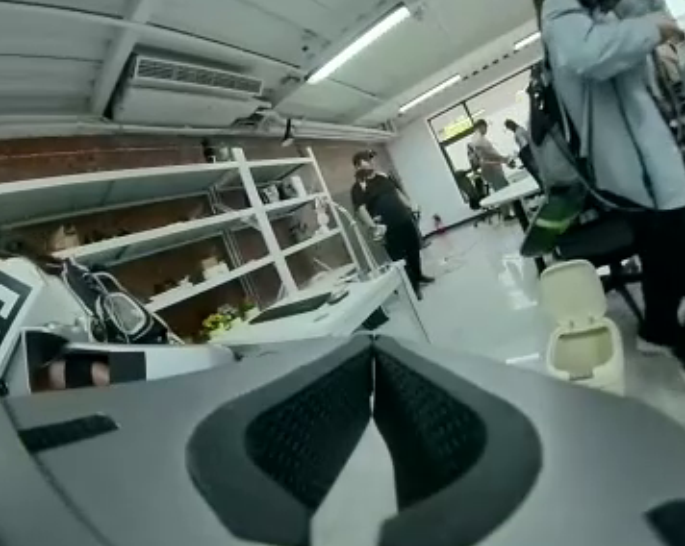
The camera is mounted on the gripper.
Input: Who's closer to the camera, the spot at (512,108) or the spot at (437,27)?
a) the spot at (437,27)
b) the spot at (512,108)
Output: a
Input: Who's closer to the camera, the spot at (476,112) or the spot at (393,320)?
a) the spot at (476,112)
b) the spot at (393,320)
Output: b
Input: Who's closer to the camera, the spot at (147,222) or the spot at (285,170)?
a) the spot at (285,170)
b) the spot at (147,222)
Output: b
Input: Report the depth value at the spot at (304,50).
a) 1.45 m
b) 4.22 m
c) 2.47 m
d) 7.20 m
Output: c
Input: how far is it the spot at (437,27) to the spot at (393,320)
a) 1.64 m
b) 3.53 m
Output: b
Input: Please compute the straight-line distance between the spot at (304,50) and the spot at (476,112).
a) 3.63 m
b) 1.68 m
Output: a
